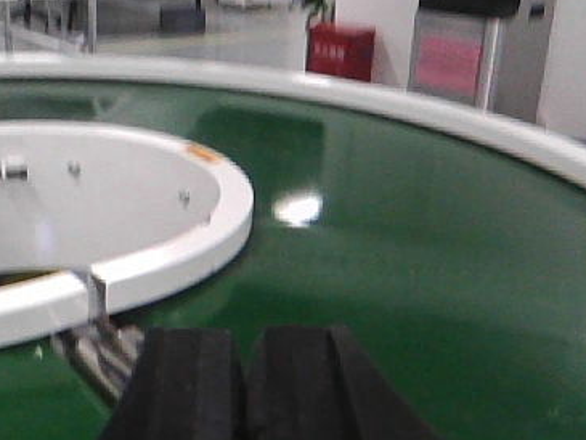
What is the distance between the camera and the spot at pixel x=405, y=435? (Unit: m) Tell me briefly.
0.097 m.

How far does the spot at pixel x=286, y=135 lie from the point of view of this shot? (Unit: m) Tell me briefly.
1.320 m, roughly.

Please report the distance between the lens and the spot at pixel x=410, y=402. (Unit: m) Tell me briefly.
0.645 m, roughly.

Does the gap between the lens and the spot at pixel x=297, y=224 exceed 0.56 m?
yes

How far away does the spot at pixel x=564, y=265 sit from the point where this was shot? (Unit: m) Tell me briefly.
Depth: 0.898 m.

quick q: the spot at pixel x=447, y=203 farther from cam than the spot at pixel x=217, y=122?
no

